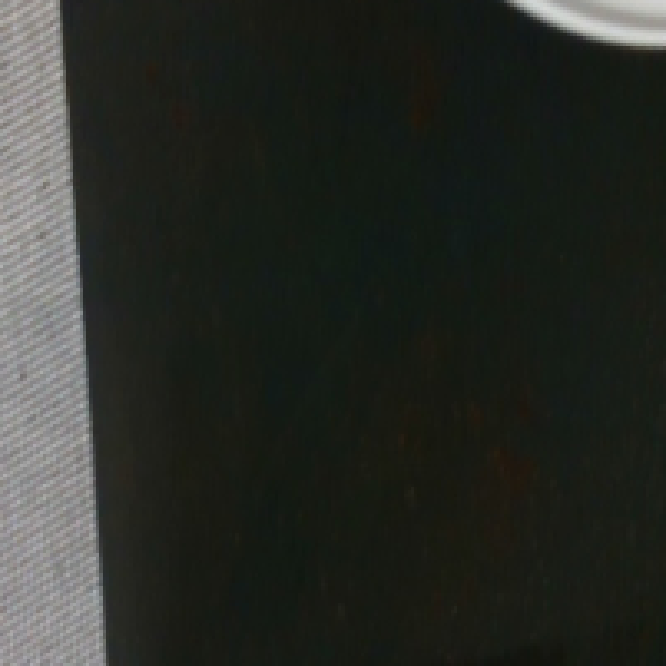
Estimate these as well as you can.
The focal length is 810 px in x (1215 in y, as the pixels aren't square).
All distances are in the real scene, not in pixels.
range pixel (51, 442) to pixel (333, 627) - 4 inches
